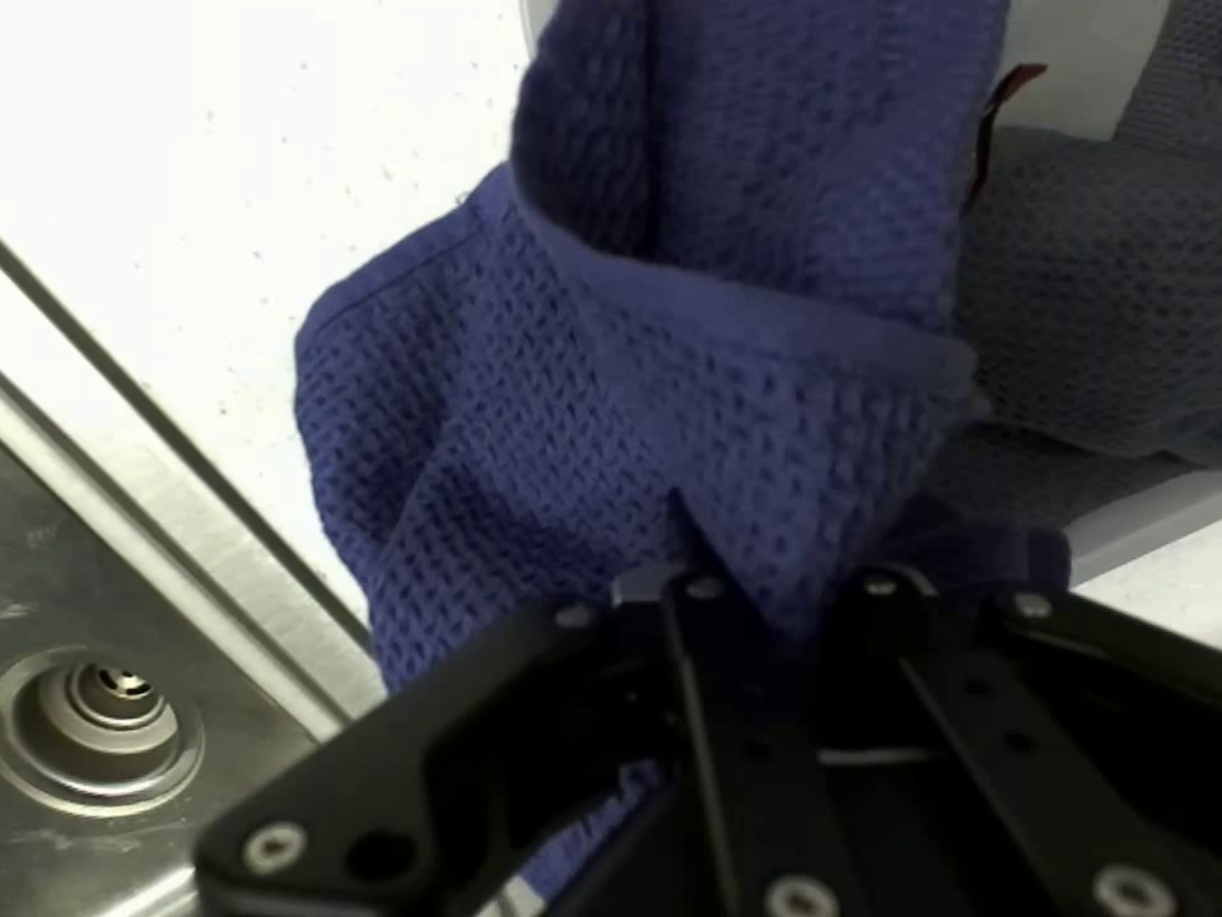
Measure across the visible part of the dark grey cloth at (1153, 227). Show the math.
Real size ~ 14.0 cm
Endpoints: (1153, 54), (1153, 483)
Size in the image = 483 - 54 = 429 px
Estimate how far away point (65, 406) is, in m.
0.30
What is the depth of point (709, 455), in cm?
13.0
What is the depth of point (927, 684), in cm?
9.9
